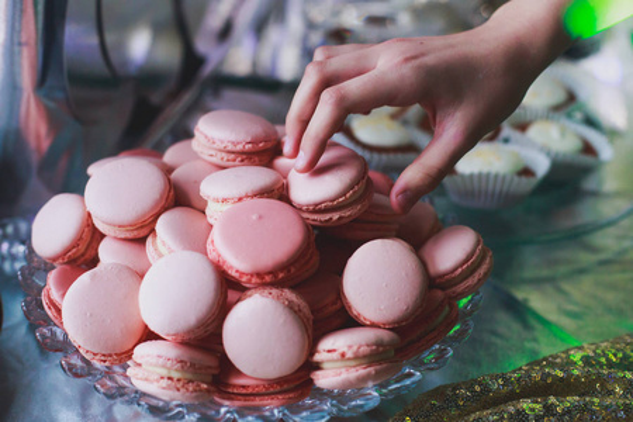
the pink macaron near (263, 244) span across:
45 mm
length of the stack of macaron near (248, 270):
190 mm
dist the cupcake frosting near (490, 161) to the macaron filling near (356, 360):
271 mm
